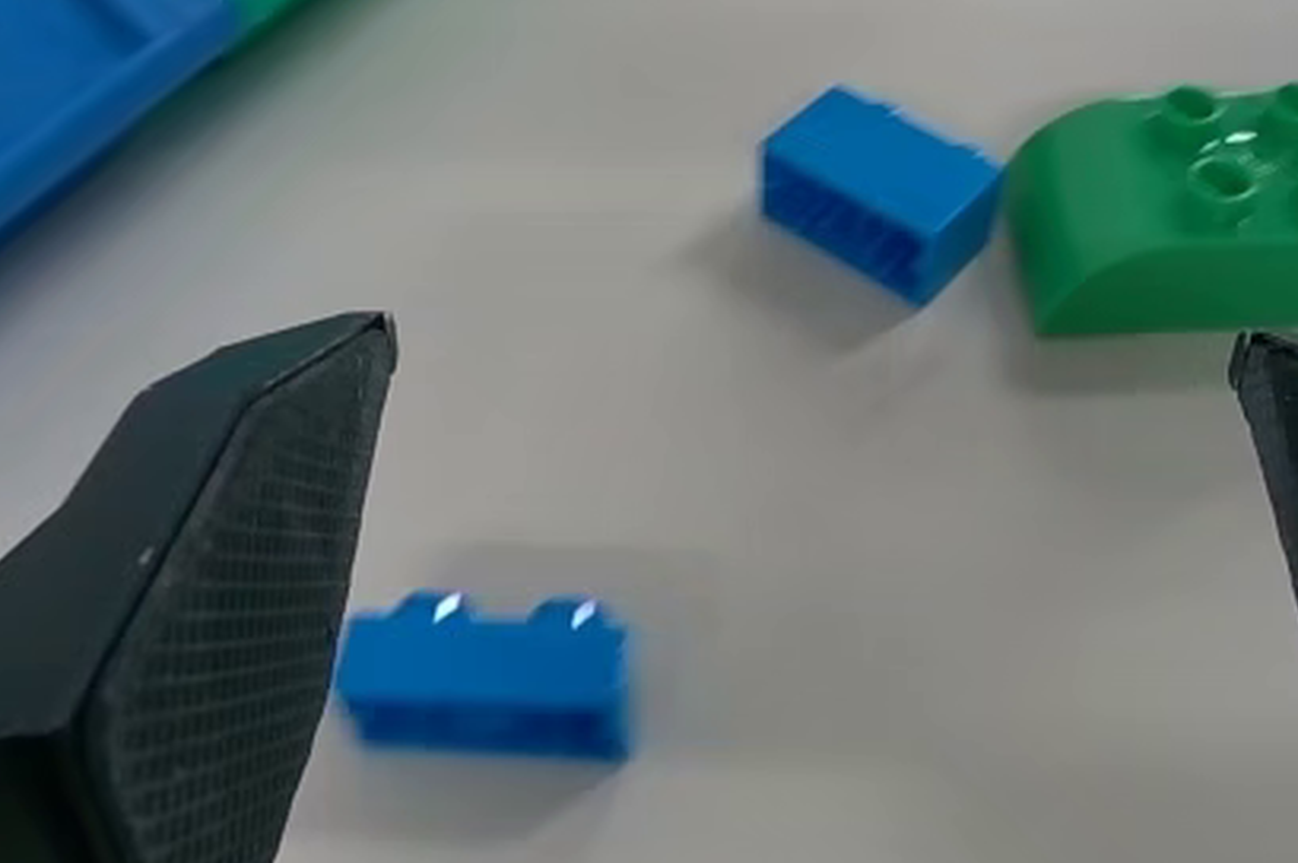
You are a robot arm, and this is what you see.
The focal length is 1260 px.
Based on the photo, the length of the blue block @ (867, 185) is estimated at 0.03 m.
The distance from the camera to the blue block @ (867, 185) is 0.18 m.
